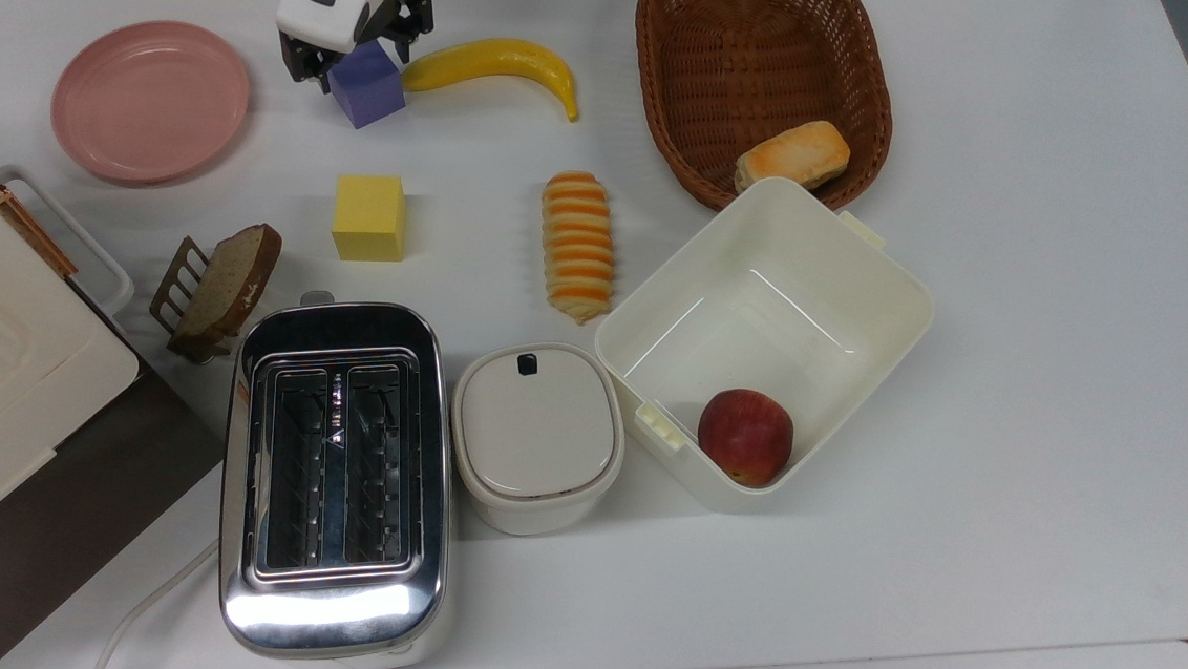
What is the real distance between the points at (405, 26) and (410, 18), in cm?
1.0
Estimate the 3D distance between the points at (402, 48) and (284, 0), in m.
0.207
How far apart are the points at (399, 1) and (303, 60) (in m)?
0.104
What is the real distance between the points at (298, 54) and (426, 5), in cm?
13.0
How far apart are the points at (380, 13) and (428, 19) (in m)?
0.099
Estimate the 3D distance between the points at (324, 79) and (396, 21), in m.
0.090
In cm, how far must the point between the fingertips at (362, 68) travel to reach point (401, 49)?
4.5
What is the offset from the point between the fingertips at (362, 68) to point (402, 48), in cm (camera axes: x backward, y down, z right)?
1.6, -1.6, 4.3
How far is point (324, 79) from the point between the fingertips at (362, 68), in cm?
5.4
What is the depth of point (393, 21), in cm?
90.1
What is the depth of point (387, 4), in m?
0.815
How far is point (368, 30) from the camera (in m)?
0.830
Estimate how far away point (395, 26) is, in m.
0.890
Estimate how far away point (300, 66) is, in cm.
87.3
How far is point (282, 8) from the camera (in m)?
0.743
